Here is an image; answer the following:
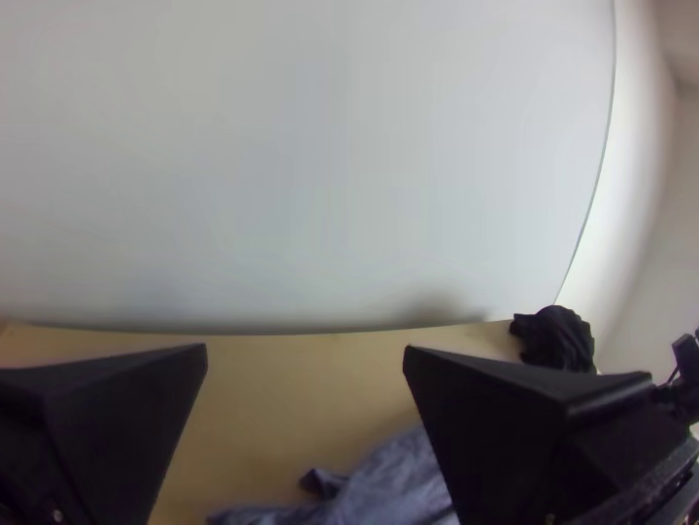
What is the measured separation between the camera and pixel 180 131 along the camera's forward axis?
0.453 meters

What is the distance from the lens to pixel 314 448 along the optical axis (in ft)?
1.167

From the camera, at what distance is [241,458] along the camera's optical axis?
0.317 metres

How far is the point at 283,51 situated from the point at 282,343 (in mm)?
480

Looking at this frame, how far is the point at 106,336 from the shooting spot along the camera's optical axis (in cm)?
42.0

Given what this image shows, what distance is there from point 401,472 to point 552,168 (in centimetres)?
84.1

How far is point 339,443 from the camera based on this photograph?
370mm

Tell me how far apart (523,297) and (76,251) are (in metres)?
1.170

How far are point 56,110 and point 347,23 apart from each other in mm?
513

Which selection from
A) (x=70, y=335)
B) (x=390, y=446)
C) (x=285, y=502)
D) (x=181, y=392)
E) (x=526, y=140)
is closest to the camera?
(x=181, y=392)

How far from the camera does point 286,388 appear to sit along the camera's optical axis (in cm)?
43.9

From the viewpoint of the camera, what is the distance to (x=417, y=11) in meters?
0.491

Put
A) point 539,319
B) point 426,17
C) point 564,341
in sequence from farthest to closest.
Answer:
point 539,319 → point 564,341 → point 426,17

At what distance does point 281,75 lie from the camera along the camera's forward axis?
18.64 inches

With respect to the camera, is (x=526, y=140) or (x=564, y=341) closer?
(x=564, y=341)

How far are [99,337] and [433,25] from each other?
2.669ft

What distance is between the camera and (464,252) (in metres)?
0.779

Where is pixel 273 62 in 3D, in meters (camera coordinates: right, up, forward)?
(-0.112, 0.322, 0.459)

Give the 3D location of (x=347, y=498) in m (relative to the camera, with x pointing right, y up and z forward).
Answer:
(0.006, -0.229, 0.269)

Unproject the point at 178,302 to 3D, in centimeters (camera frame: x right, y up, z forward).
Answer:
(-32.5, -7.7, 57.6)

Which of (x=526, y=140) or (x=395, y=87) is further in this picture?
(x=526, y=140)

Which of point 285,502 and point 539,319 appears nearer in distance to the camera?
point 285,502

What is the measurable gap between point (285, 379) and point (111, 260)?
0.380 meters
